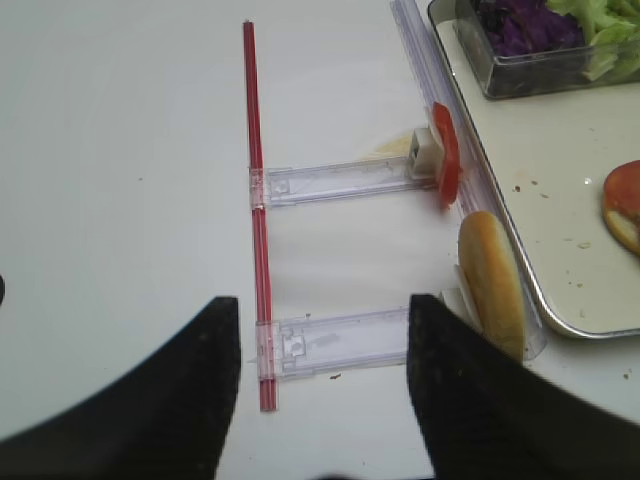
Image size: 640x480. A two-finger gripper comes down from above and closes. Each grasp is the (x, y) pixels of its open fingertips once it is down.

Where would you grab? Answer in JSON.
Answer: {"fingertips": [[398, 158], [462, 156]]}

